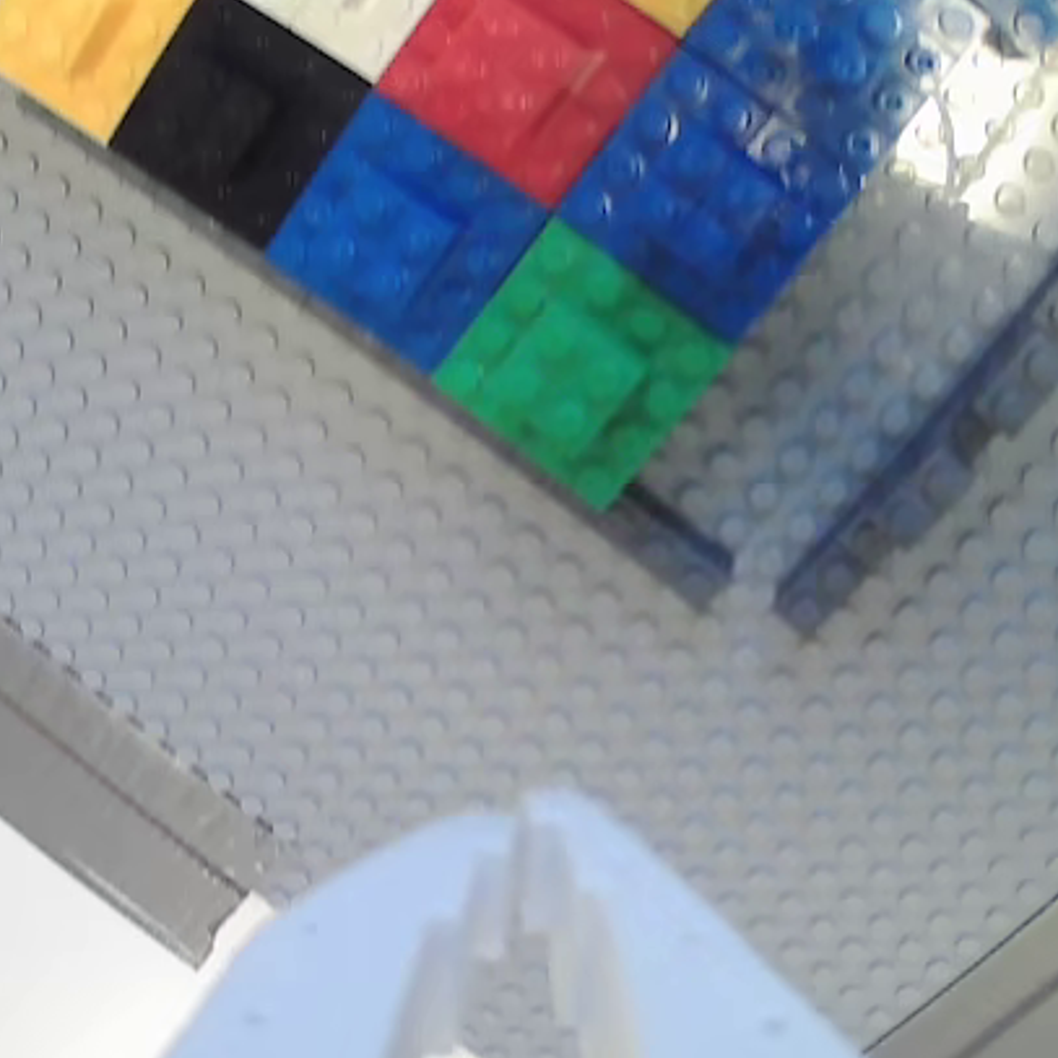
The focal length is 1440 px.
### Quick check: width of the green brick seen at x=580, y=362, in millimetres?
31

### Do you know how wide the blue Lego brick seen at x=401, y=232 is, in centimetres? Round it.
3

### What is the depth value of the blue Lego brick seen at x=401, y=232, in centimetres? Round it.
20

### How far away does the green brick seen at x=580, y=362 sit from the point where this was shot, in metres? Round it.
0.19

